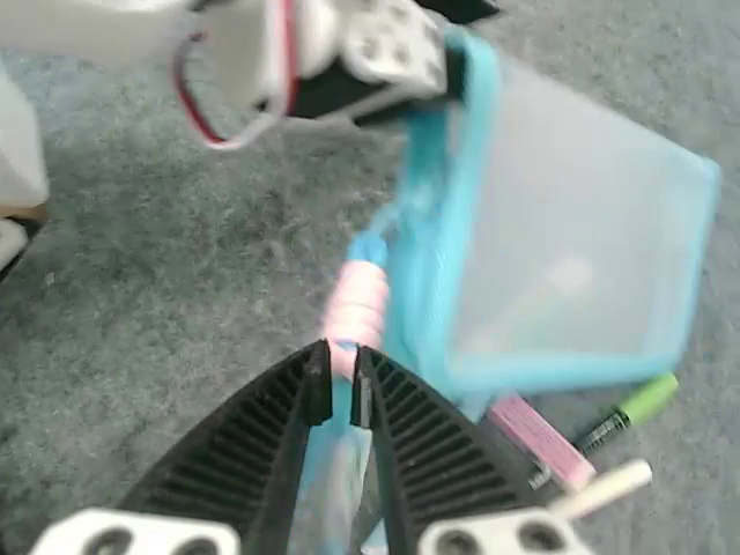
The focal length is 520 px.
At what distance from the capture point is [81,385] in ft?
0.729

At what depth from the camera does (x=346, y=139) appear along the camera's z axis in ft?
0.877

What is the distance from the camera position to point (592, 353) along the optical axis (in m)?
0.278

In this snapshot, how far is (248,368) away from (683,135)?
304 millimetres

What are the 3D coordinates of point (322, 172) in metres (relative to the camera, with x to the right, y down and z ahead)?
(-0.030, -0.053, 0.262)

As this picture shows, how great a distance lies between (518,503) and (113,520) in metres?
0.060

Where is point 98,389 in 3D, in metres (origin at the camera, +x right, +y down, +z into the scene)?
(-0.121, 0.047, 0.224)

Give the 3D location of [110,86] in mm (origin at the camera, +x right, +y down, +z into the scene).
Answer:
(-123, -87, 238)

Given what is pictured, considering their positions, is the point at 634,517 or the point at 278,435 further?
the point at 634,517

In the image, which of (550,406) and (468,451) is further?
(550,406)

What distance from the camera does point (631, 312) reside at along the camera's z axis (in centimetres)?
29.7

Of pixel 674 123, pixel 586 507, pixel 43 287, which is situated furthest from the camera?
pixel 674 123

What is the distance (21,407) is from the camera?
215mm

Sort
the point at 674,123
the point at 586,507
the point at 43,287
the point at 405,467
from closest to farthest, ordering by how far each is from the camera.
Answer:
the point at 405,467 → the point at 43,287 → the point at 586,507 → the point at 674,123

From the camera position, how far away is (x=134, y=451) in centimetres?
22.5

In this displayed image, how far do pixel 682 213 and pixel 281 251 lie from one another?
0.245 m

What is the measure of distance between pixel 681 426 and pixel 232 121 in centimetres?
30.2

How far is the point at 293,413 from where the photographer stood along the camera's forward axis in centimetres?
10.8

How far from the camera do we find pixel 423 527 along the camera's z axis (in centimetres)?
8.0

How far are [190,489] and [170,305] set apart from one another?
0.165 metres

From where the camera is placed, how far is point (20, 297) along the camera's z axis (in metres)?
0.219

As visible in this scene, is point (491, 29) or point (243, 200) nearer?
point (243, 200)
